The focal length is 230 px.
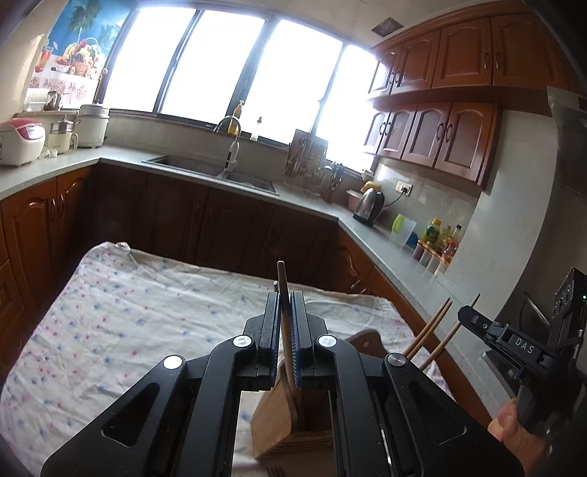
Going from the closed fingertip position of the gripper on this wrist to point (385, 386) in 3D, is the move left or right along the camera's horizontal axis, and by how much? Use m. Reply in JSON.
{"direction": "right", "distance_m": 0.035}

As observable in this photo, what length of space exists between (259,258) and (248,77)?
4.630 feet

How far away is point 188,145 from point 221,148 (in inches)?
9.87

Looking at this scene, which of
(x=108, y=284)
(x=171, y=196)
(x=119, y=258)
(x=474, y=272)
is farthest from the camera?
(x=171, y=196)

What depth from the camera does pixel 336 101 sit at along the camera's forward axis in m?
1.639

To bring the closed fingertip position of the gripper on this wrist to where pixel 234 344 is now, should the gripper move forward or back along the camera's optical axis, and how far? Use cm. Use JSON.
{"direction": "back", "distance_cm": 5.5}

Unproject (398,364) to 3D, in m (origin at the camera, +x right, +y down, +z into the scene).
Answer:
(0.039, 0.042, 0.061)

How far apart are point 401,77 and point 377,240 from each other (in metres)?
1.095

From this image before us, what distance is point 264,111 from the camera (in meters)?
1.590

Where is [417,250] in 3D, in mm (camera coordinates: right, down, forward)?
(689, 51, 1010)

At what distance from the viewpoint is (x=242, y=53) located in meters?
1.361

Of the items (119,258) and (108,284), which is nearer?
(108,284)

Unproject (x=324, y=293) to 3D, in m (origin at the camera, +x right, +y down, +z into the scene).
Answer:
(0.103, 0.128, 0.537)

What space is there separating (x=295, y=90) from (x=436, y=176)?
1.268 m

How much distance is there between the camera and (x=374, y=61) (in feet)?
4.450

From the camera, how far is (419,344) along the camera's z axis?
0.191 m

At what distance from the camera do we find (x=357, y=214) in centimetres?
135.7

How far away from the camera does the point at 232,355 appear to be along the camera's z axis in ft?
0.227

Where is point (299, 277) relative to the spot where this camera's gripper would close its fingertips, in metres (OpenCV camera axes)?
(0.103, 0.190, 1.230)

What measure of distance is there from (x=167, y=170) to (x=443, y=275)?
4.588ft

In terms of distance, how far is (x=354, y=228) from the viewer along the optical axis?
1.141 metres

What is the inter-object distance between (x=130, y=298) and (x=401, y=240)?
1273 millimetres

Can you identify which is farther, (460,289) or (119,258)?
(460,289)

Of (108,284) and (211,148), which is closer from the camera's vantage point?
(108,284)

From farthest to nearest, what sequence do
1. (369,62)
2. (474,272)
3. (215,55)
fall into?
(369,62), (215,55), (474,272)

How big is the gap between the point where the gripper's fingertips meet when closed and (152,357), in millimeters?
251

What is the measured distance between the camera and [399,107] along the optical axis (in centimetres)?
120.1
